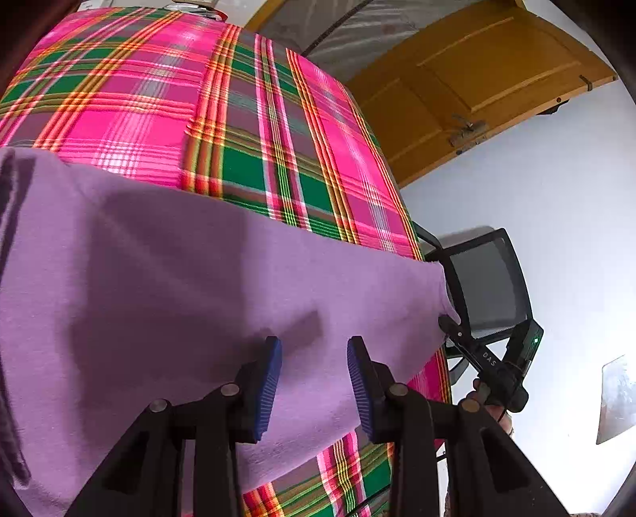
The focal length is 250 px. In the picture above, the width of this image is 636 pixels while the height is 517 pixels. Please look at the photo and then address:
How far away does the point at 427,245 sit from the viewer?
1016 millimetres

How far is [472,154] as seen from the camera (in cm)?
86.1

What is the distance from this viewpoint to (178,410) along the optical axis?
0.07 m

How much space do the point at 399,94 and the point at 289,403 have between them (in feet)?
4.68

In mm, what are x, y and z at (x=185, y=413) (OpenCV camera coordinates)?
(-45, 47, 66)

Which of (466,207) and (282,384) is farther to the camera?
(466,207)

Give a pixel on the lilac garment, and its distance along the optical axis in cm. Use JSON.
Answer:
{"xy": [167, 254], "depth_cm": 9.8}

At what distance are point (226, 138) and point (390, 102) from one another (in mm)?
1265

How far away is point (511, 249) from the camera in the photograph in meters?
0.74

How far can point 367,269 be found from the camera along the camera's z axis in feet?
0.68

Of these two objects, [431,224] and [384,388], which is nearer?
[384,388]

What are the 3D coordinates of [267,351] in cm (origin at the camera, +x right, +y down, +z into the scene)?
(-2.2, 3.3, 10.4)

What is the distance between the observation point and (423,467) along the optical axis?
4.4 centimetres

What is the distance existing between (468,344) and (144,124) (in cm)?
41.0

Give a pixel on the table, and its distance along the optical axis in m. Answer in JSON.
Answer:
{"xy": [247, 119], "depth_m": 0.195}

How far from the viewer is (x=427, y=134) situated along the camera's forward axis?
83.6cm

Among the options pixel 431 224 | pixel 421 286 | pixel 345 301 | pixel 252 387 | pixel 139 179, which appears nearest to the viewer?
pixel 252 387

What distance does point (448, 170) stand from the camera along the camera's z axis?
0.96 meters

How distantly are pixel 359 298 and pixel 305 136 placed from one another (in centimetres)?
19.8
